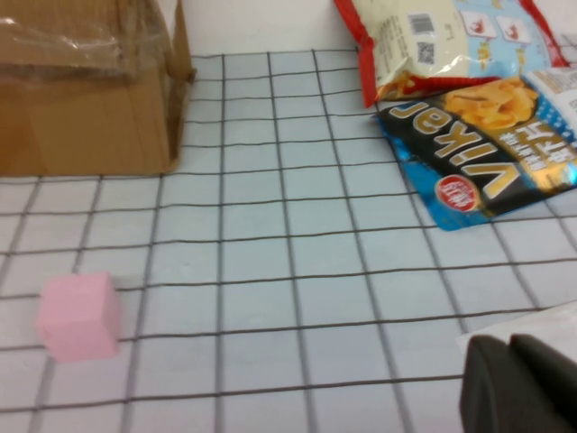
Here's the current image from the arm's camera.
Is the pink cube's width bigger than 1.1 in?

yes

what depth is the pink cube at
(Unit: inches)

around 11.9 in

